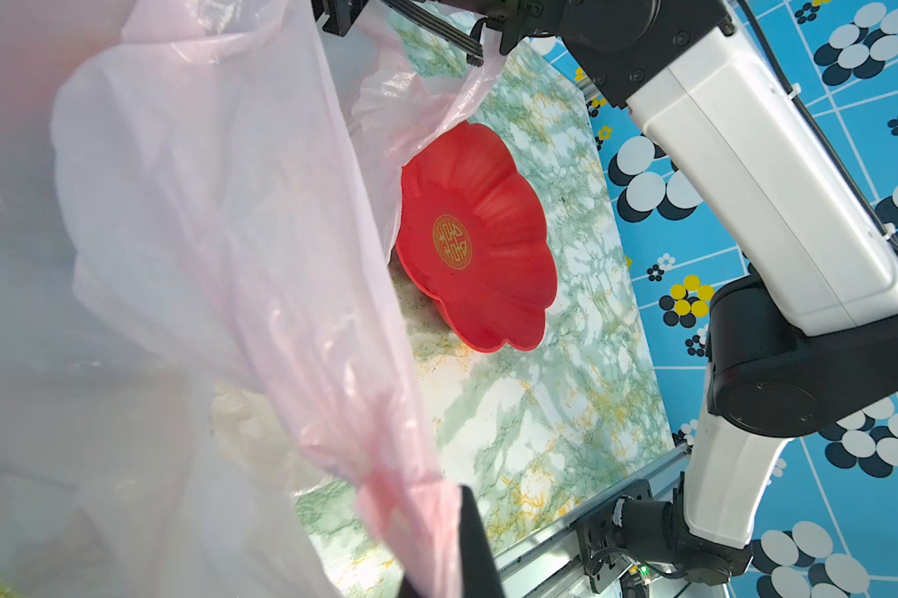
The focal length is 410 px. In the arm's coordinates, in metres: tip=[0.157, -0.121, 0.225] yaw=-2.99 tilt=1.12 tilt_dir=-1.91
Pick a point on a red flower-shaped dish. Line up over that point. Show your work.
Red flower-shaped dish: at (473, 251)
Spot straight below the gripper: (173, 497)
Offset right in the image ≈ 0.246 m
Offset up in the image ≈ 0.233 m
Image right, in the arm's axes = (cos(yaw), sin(yaw)) = (cos(-2.99), sin(-2.99)) = (-0.989, -0.151)
Image up, in the arm's axes = (-sin(yaw), cos(yaw)) = (0.151, -0.989)
Move = offset right × image right + offset up × image up = 0.246 × (-0.989, -0.151) + 0.233 × (0.151, -0.989) = (-0.208, -0.268) m
Goal = tip + move = (0.157, -0.121) + (-0.208, -0.268) = (-0.051, -0.389) m
Distance to move = √((-0.208)² + (-0.268)²) = 0.339 m
Lined up already (within 0.02 m)? 0.339 ≥ 0.02, so no
